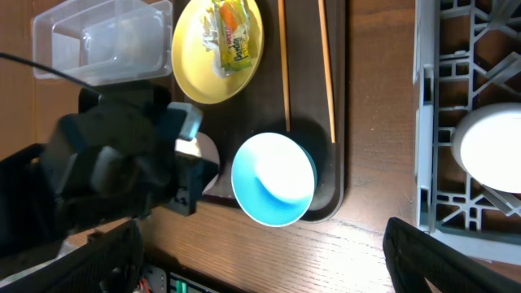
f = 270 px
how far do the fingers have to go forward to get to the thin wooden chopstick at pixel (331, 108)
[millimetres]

approx. 251 millimetres

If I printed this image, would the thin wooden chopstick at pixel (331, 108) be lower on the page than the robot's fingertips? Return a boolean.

false

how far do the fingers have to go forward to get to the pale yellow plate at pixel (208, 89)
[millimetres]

approx. 367 millimetres

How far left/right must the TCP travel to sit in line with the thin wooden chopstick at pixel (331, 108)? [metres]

right: 0.09 metres

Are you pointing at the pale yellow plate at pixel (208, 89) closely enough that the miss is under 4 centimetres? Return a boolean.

false

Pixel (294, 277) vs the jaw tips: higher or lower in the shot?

lower

